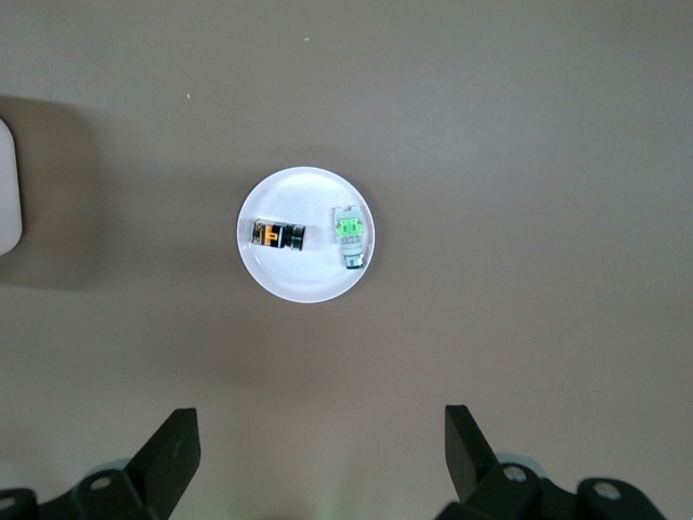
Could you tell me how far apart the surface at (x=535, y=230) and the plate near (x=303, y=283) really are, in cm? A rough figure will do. That's roughly 33 cm.
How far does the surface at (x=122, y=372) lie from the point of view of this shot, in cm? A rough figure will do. Its depth is about 63 cm.
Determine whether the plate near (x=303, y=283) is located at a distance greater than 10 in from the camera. Yes
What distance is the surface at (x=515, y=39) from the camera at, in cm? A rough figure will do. Looks like 52 cm.
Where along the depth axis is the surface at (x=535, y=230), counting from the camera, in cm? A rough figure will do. 57 cm.
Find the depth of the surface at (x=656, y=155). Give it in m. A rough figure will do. 0.55 m, roughly.
